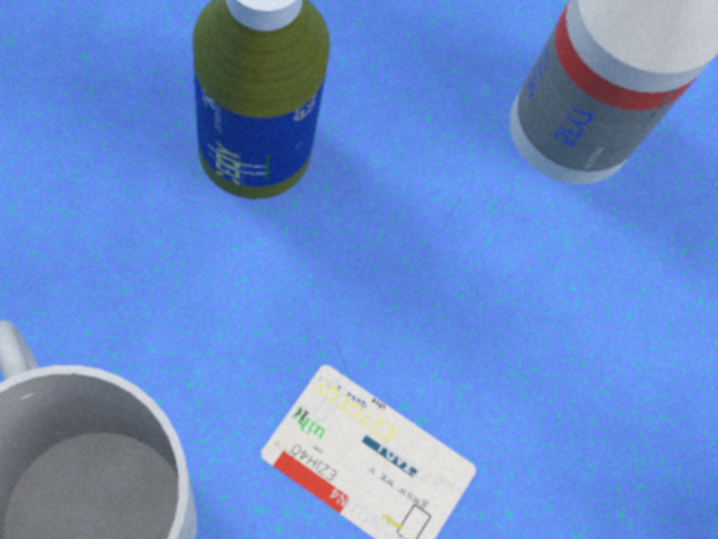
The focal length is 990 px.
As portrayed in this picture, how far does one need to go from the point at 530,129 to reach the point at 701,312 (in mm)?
124

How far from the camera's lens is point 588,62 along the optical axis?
434 mm

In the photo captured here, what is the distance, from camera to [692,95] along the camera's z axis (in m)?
0.547

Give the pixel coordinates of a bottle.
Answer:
(258, 76)

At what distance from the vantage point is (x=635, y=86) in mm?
431

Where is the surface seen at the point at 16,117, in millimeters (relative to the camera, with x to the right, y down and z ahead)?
(-175, -78, 492)

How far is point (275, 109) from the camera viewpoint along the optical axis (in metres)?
0.412

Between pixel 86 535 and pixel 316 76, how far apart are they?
221 mm

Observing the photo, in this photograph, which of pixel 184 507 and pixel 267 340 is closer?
pixel 184 507

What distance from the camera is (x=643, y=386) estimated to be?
1.592 feet

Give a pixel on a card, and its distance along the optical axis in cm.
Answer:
(368,464), 45.4 cm

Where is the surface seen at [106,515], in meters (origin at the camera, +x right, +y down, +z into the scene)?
(-0.111, 0.108, 0.427)

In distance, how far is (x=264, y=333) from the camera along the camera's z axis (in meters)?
0.470

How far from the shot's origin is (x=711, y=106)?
54.6 cm

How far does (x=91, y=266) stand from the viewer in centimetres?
47.0

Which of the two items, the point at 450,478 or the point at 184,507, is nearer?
the point at 184,507

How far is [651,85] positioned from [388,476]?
0.206 meters

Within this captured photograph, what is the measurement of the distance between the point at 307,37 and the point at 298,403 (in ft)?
0.550

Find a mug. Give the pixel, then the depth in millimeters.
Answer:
(62, 495), 427 millimeters
